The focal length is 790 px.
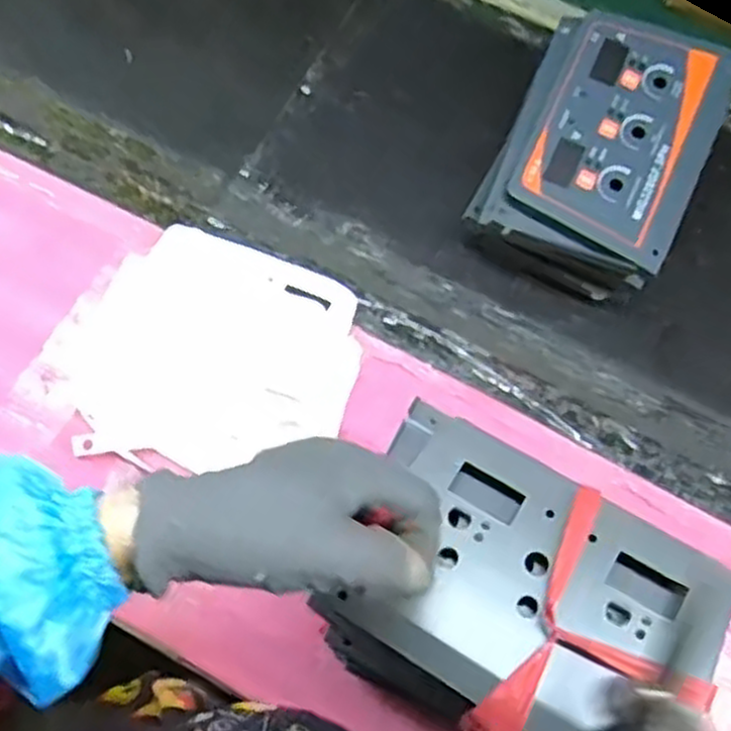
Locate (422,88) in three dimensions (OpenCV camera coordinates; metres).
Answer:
(0.053, -0.260, 0.744)

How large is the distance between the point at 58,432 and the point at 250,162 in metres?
0.284

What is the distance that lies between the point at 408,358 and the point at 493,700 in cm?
30.6

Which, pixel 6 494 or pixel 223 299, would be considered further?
pixel 223 299

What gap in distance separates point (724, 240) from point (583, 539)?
15.63 inches

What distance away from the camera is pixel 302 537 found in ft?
1.053

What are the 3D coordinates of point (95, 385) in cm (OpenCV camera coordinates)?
(-21.3, 1.6, 62.3)

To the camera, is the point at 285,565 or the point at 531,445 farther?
the point at 531,445

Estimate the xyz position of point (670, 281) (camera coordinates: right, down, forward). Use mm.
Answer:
(261, -72, 673)

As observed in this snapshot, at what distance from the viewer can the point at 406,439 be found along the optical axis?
0.461m

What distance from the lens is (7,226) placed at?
0.679 m

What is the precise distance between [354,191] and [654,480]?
1.145 feet

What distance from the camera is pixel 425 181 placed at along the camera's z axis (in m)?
0.706

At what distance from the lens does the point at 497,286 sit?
66.7cm

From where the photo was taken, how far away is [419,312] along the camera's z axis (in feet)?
2.171

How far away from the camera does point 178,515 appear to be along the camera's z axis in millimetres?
322

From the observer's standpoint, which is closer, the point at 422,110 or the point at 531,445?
the point at 531,445

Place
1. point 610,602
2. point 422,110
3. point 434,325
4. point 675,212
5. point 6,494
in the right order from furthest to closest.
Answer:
point 422,110
point 434,325
point 675,212
point 610,602
point 6,494

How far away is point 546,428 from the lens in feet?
2.058

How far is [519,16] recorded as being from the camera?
77.1cm

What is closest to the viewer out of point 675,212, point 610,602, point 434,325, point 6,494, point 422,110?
point 6,494

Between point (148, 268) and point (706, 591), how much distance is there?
0.477m

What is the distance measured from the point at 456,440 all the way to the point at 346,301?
0.237 metres
